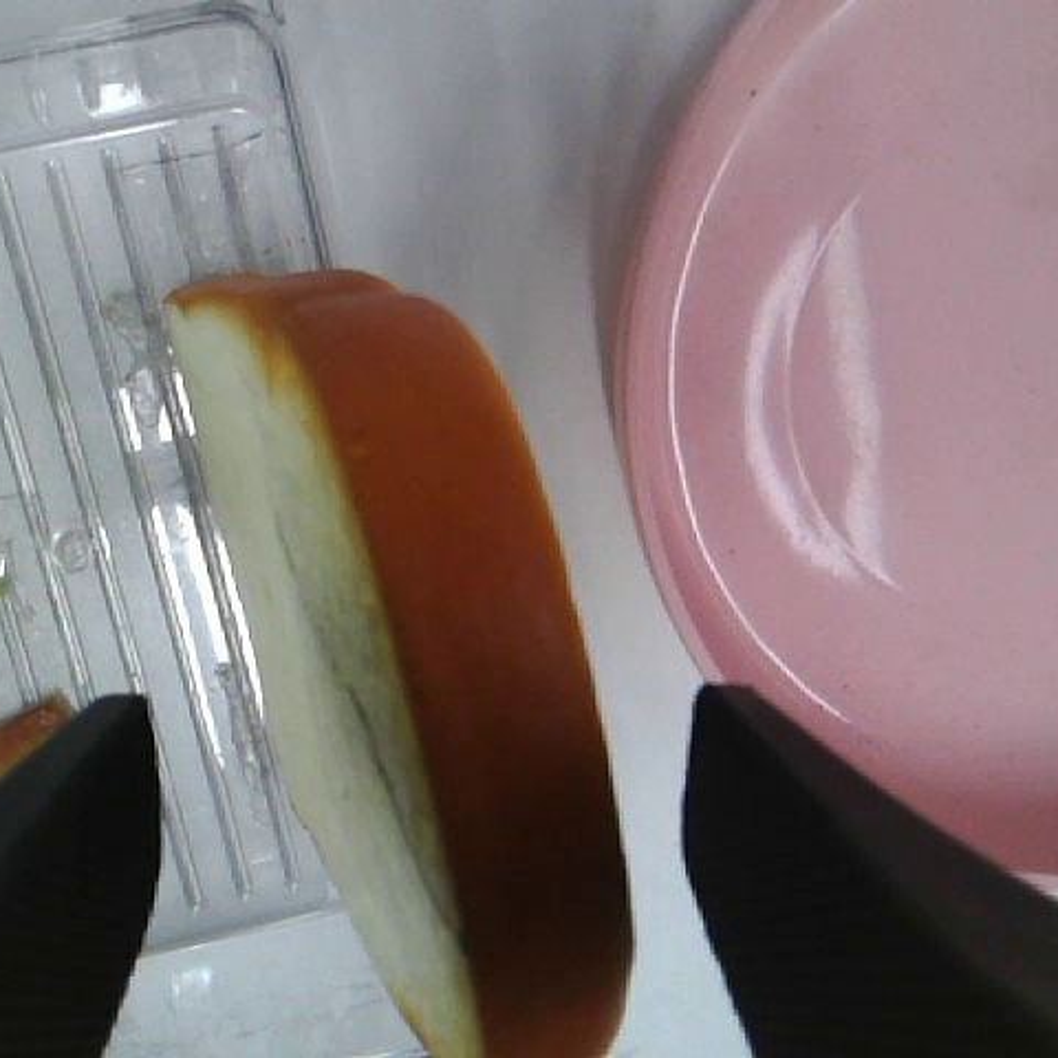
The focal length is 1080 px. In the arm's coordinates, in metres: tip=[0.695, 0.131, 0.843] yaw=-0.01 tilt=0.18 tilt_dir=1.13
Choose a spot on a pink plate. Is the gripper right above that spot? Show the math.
Pink plate: pixel (876, 351)
Going straight down, the gripper lands at: (418, 766)
Error right in the image ≈ 0.106 m
Error up in the image ≈ 0.039 m
Image right, in the arm's axes = (cos(yaw), sin(yaw)) = (cos(-0.01), sin(-0.01)) = (1.000, -0.010)
Image up, in the arm's axes = (-sin(yaw), cos(yaw)) = (0.010, 1.000)
Move = error right · image right + error up · image up = 0.106 · (1.000, -0.010) + 0.039 · (0.010, 1.000) = (0.106, 0.038) m
Target = tip + move = (0.695, 0.131) + (0.106, 0.038) = (0.801, 0.169) m
Distance to move = √(0.106² + 0.038²) = 0.113 m
Lined up (within 0.02 m)? 0.113 ≥ 0.02, so no
